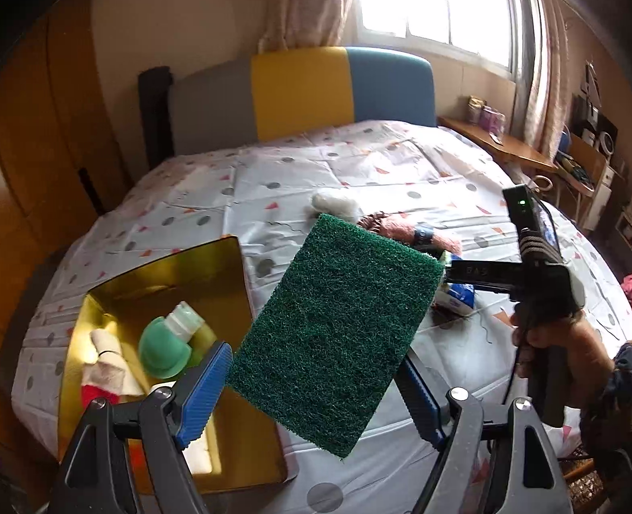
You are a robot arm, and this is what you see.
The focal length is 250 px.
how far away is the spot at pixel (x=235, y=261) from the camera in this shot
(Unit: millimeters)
323
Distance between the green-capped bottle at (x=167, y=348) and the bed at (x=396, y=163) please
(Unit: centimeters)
60.8
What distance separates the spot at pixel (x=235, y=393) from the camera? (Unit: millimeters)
206
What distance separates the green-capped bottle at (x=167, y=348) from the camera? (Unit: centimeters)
20.9
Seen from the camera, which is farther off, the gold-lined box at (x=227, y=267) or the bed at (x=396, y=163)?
bed
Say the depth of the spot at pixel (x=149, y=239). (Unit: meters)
0.410
